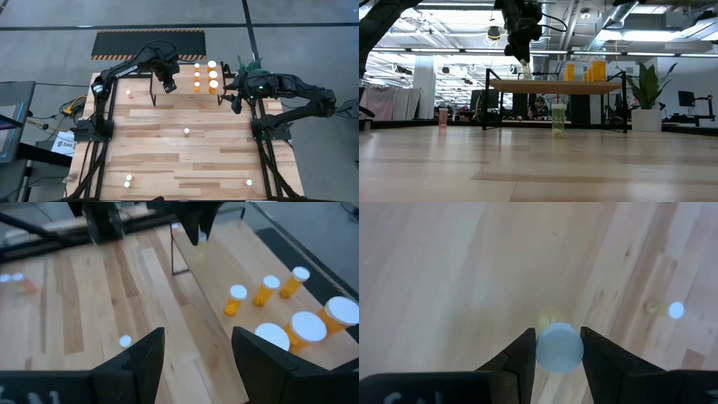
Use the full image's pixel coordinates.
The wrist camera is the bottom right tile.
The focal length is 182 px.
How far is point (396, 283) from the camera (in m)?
0.145
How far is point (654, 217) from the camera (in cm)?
33.0
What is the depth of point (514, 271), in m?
0.157
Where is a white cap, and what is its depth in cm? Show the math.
Pixel: (559, 349)
Endpoints: (559, 323), (559, 372)
Apparent size = 372 - 323 = 49 px
Physical size: about 2.6 cm
Distance = focal length * physical size / apparent size = 182 * 2.6 / 49 = 9.7 cm
